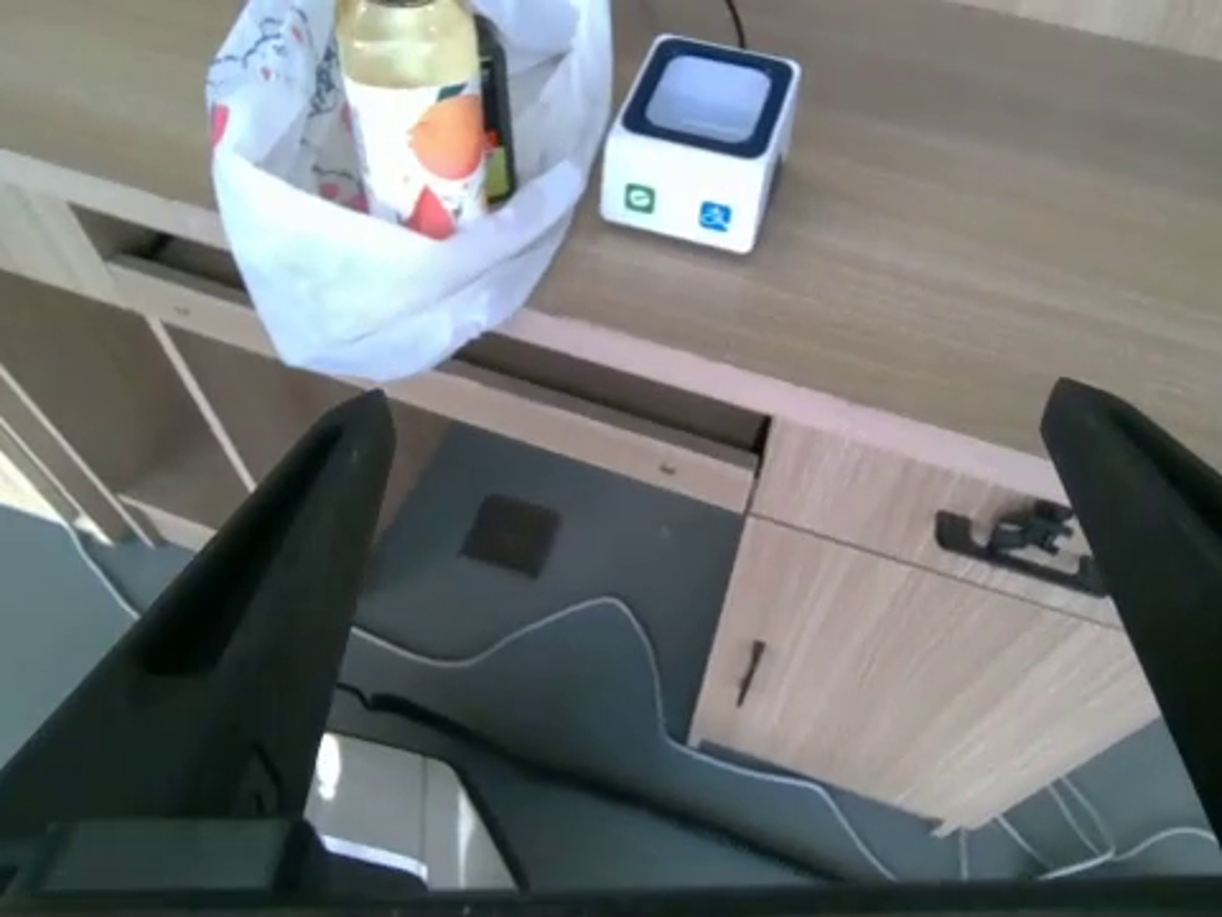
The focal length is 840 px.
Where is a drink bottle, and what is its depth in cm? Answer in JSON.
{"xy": [403, 92], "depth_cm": 36.6}
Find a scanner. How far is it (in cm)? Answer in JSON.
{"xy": [703, 141], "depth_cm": 46.5}
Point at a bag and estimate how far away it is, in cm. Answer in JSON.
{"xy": [388, 243], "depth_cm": 39.8}
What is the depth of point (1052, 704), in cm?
63.2
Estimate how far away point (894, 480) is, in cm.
49.1
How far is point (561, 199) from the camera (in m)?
0.468
